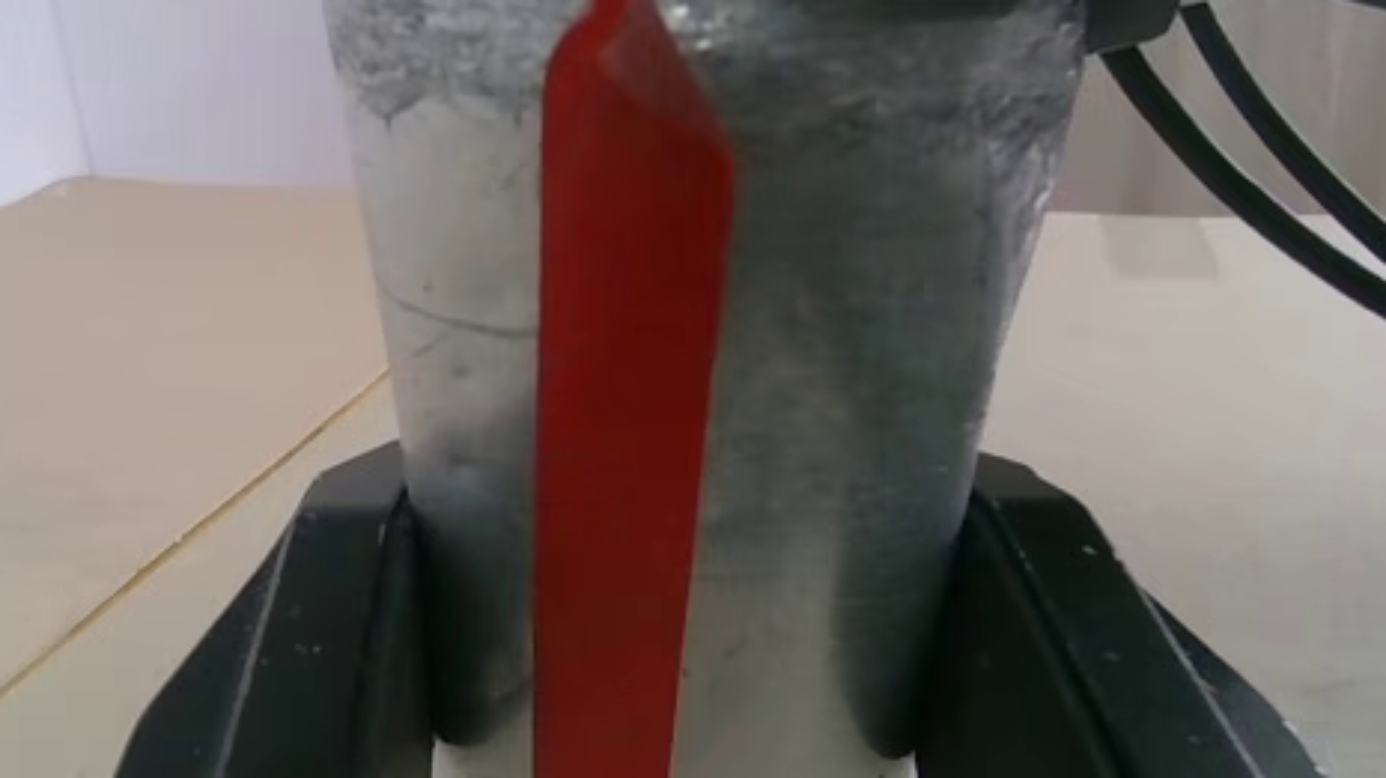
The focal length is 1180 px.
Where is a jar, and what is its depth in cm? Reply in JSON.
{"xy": [693, 552], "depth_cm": 6.8}
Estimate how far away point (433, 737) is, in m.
0.087
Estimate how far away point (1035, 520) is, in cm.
7.7
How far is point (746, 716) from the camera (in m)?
0.075
